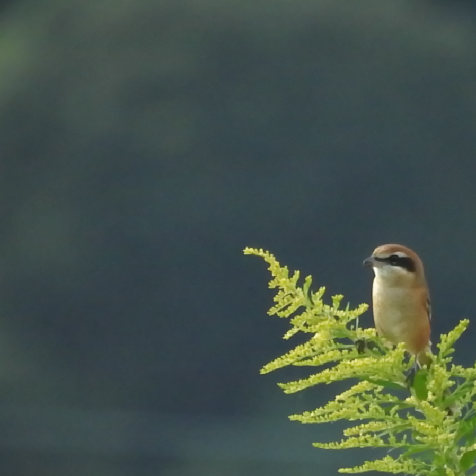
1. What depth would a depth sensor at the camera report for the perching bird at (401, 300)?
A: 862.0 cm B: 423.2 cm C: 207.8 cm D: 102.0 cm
D
